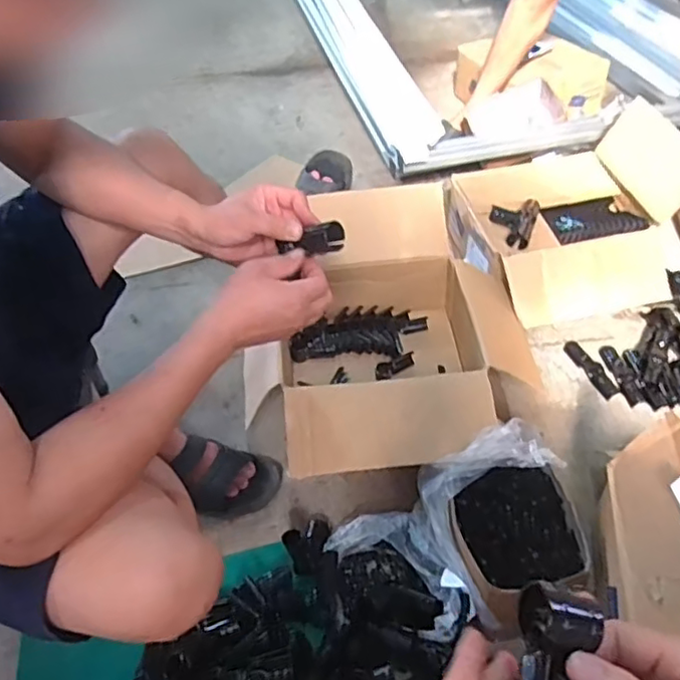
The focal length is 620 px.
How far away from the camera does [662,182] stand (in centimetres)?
127.7

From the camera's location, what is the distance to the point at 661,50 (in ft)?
5.097

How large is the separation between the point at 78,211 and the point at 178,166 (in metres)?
0.168

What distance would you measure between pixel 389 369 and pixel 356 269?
0.198 meters

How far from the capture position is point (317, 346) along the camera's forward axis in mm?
1133

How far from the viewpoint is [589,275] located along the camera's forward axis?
1.169m

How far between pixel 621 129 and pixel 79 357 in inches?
44.60

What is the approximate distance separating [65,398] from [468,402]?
54.7 centimetres

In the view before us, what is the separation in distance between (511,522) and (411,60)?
4.949 ft

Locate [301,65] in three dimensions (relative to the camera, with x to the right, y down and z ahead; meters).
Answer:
(-0.126, -0.906, 2.067)

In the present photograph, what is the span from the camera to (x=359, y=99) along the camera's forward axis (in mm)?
1622

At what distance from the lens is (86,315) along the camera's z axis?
3.028ft

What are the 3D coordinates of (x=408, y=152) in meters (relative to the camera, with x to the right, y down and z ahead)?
(0.148, -0.407, 1.357)

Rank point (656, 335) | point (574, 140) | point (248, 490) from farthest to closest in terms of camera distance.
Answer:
point (574, 140)
point (656, 335)
point (248, 490)

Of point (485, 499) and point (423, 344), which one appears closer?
point (485, 499)

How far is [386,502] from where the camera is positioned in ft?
3.152

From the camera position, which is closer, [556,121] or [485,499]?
[485,499]

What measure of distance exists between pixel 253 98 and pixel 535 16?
2.878 ft

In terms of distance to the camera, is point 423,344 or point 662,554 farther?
point 423,344

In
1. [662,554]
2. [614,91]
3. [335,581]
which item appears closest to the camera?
[662,554]

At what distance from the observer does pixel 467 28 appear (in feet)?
7.430

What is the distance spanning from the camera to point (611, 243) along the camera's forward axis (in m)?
1.163

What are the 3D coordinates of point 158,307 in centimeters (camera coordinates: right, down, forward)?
(-37.1, -6.6, 127.4)
